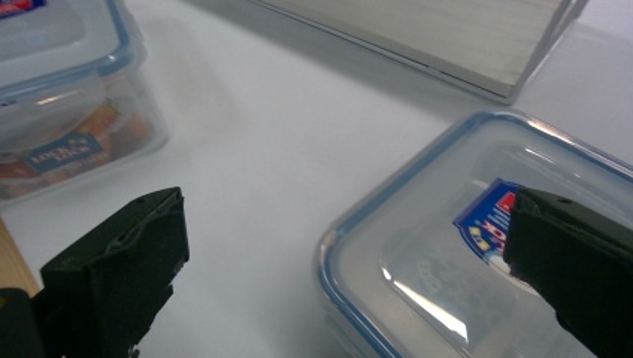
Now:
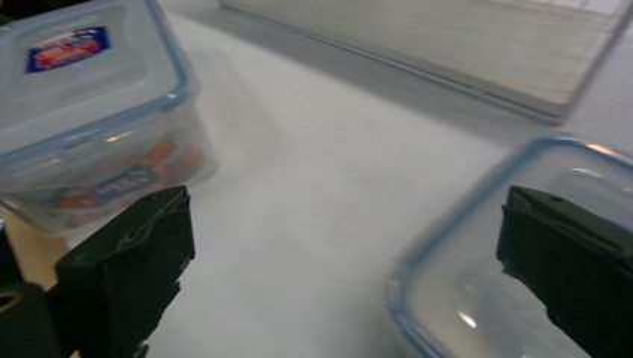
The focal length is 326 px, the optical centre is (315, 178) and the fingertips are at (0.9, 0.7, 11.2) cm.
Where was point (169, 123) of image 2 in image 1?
[110, 88]
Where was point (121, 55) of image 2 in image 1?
[57, 14]
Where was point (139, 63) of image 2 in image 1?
[78, 23]
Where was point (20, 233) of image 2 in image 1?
out of view
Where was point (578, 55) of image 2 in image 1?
[529, 39]
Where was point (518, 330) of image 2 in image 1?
[435, 289]
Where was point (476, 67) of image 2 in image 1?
[433, 46]
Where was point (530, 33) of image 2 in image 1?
[488, 16]
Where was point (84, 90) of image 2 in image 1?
[11, 48]
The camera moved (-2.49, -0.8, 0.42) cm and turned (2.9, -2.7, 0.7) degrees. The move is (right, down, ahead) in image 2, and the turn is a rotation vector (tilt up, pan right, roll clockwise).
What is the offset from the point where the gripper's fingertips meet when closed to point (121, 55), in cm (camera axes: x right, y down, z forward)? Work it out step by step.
In image 1: (57, 14)
Lens distortion: small
Corrected for the turn = (57, 14) rotated by (-2.9, 2.7, -0.7) degrees = (85, 42)
Disparity in x = 85 - 121 = -36 px
Pixels from centre = 85 - 315 = -230 px
Depth = (focal length * move right - pixels from centre * move ahead) / disparity = (326 * (-2.49) - (-230) * 0.42) / (-36) = (-811.74 - (-96.6)) / (-36) = -715.14 / (-36) = 19.9 cm
Right of the camera: about -12.0 cm
Down from the camera: about -7.6 cm
Offset = (right, down, depth) - fingertips = (-12.0, -7.6, 19.9) - (0.9, 0.7, 11.2) = (-12.9, -8.3, 8.7) cm
Between the fingers? no
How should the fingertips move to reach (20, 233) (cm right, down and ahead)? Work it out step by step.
In image 1: out of view, so can't triangulate
Estimated depth: about 23.1 cm
Right of the camera: about -21.2 cm
Down from the camera: about 3.9 cm
Offset = (right, down, depth) - fingertips = (-21.2, 3.9, 23.1) - (0.9, 0.7, 11.2) = (-22.1, 3.2, 11.9) cm
Between the fingers? no
